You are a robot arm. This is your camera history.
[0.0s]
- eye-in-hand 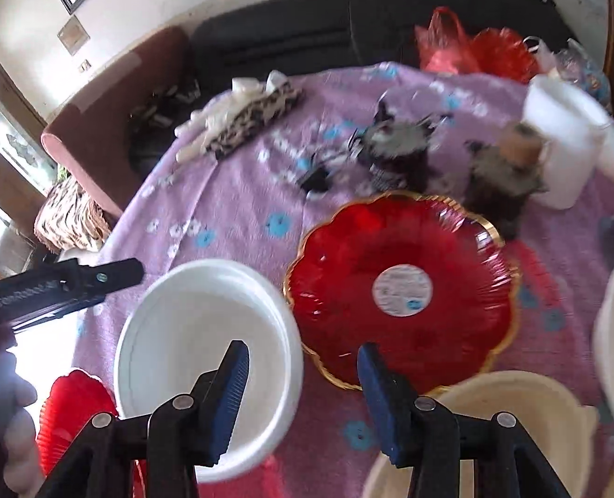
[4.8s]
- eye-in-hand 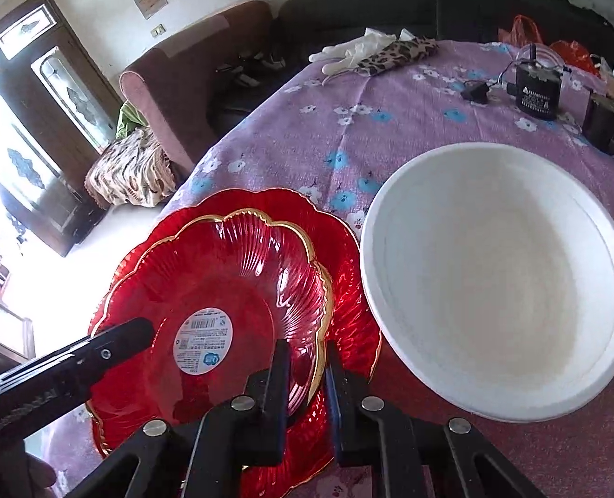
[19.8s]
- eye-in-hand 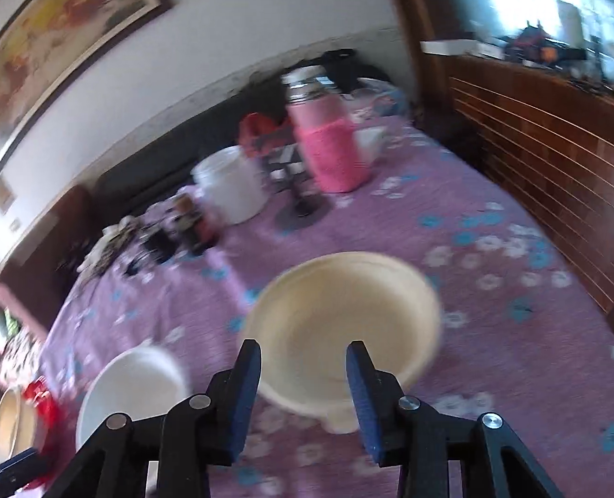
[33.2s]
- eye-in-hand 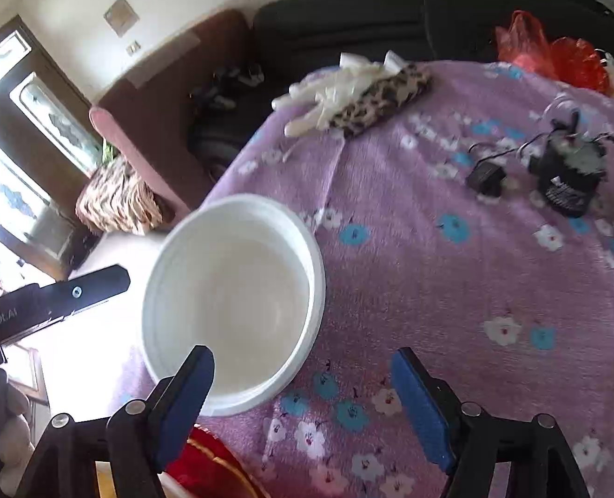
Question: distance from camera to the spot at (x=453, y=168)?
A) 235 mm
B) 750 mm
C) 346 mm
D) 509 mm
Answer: A

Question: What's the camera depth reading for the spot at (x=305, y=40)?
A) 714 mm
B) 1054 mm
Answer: B

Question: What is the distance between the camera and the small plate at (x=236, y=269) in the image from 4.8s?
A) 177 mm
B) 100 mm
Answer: A

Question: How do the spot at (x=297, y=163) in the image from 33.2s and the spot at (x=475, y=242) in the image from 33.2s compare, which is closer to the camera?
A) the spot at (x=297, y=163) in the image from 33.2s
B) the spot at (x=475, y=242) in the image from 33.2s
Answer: B

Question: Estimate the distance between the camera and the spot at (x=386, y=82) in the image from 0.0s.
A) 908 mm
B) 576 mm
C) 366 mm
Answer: C

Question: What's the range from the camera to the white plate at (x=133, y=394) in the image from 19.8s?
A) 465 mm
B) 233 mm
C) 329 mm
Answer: B

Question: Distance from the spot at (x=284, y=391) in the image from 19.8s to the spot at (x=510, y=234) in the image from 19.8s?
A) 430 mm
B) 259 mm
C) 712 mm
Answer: B

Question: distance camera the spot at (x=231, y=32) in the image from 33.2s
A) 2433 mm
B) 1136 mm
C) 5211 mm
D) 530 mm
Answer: B

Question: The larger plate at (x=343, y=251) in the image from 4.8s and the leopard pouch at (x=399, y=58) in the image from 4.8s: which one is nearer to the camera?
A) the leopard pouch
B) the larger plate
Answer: B

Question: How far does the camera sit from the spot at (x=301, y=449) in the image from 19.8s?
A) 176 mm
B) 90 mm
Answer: A

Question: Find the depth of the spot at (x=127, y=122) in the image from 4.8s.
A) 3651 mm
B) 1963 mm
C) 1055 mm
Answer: B

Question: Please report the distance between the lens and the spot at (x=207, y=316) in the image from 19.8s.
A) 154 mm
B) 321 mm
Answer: B

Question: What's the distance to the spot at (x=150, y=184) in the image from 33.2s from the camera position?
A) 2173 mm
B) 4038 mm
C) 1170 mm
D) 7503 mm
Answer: C

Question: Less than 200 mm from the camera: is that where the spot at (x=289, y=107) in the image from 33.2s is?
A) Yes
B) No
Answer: B

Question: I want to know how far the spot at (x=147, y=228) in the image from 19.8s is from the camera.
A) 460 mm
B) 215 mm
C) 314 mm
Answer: A

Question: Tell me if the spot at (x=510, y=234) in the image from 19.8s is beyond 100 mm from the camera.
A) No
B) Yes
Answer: B

